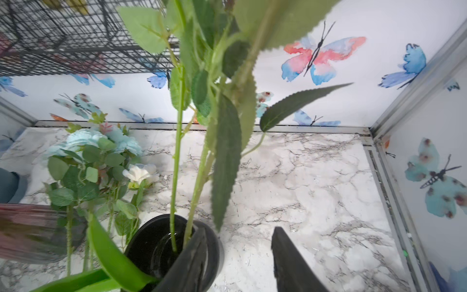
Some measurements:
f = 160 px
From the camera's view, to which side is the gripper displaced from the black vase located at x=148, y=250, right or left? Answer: right
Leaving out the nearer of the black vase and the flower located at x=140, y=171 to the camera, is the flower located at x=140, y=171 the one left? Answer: yes
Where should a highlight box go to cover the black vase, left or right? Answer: left
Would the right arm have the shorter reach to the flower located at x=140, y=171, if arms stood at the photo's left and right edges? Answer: no
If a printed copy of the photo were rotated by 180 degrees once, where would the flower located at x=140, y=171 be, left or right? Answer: right
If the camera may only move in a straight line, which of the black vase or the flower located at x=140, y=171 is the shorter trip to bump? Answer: the black vase
